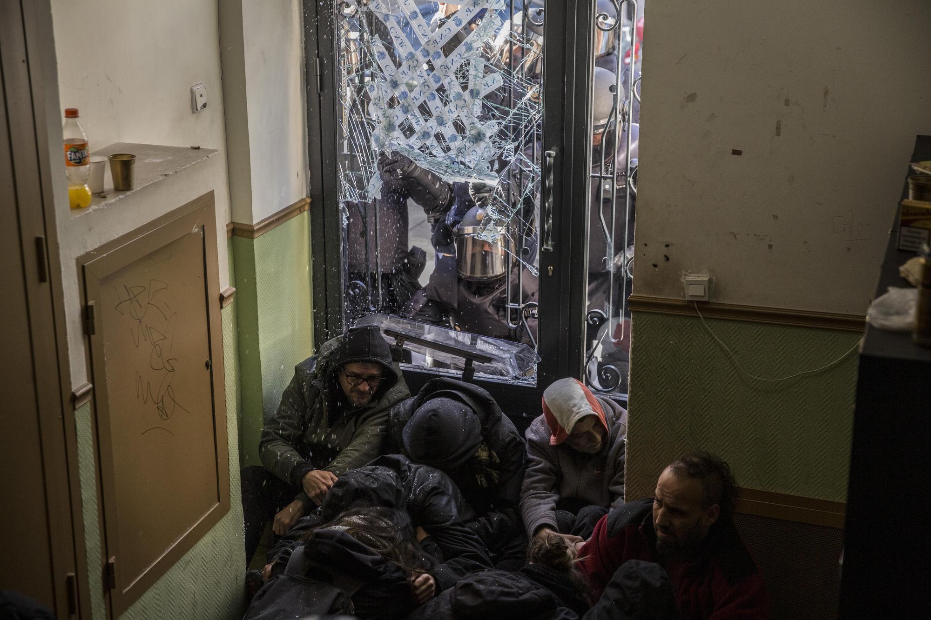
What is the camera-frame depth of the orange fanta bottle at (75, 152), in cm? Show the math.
Edge pixels: (72, 108), (82, 208)
Actual span across the line of sight ≈ 23.4 cm
Span in pixels = √((82 − 72)² + (208 − 108)²) = 100 px
Focal length ≈ 980 px
Depth = focal length × actual span / span in pixels = 980 × 23.4 / 100 = 229.3 cm
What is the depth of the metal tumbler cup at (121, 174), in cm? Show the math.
Edge pixels: (121, 153), (121, 191)
Actual span across the line of sight ≈ 9.3 cm
Span in pixels = 191 − 153 = 38 px
Depth = focal length × actual span / span in pixels = 980 × 9.3 / 38 = 239.8 cm
